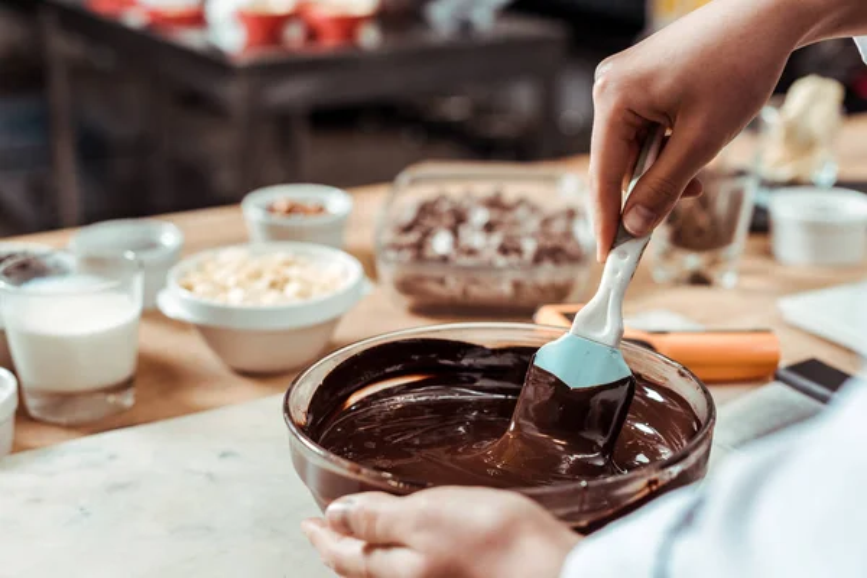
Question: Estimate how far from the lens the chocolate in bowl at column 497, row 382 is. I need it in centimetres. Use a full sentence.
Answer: Along the camera's viewing axis, the chocolate in bowl at column 497, row 382 is 88 centimetres out.

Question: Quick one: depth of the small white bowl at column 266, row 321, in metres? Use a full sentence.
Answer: The estimated depth of the small white bowl at column 266, row 321 from the camera is 0.99 metres.

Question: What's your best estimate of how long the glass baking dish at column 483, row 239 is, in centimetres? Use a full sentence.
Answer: At its longest, the glass baking dish at column 483, row 239 measures roughly 16 centimetres.

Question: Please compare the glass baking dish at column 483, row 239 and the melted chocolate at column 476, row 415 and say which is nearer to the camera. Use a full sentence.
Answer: Of the glass baking dish at column 483, row 239 and the melted chocolate at column 476, row 415, the one in front from the camera's view is the melted chocolate.

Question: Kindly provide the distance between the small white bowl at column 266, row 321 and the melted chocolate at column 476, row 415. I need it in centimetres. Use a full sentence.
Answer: Measured point to point, the small white bowl at column 266, row 321 and the melted chocolate at column 476, row 415 are 19 centimetres apart.

